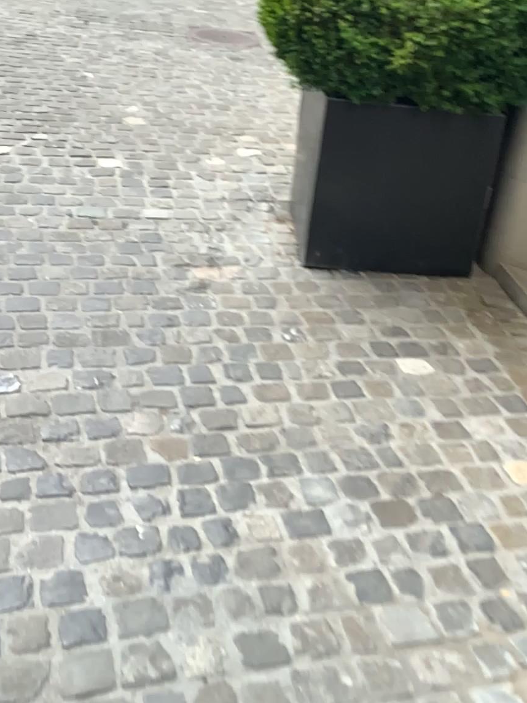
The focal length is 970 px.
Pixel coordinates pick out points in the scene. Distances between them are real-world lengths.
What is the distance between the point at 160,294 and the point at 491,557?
1.36 metres

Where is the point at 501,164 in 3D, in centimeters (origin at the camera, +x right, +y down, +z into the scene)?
(82, -64, 328)

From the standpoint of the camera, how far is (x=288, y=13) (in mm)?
3002

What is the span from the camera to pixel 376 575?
2002mm

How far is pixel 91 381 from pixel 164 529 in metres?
0.59

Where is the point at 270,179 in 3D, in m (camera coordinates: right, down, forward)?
(0.03, -0.72, 4.05)

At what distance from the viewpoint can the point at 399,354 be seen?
286 cm

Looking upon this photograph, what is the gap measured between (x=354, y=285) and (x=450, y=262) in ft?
1.22

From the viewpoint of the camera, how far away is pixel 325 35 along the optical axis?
294 centimetres

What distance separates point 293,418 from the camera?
250cm

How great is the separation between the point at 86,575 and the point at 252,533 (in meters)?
0.35

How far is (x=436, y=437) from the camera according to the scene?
97.6 inches

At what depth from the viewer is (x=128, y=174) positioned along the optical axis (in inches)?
154

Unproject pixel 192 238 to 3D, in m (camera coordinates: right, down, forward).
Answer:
(-0.25, -0.39, 3.41)

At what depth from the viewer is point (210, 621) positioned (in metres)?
1.86

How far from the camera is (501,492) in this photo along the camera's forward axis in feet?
7.49
